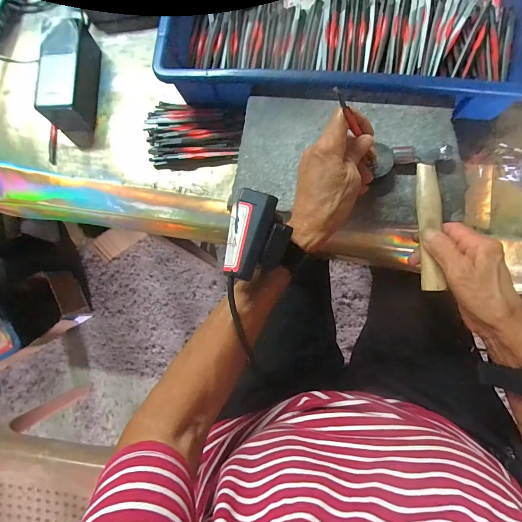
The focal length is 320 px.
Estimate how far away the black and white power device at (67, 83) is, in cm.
42.1
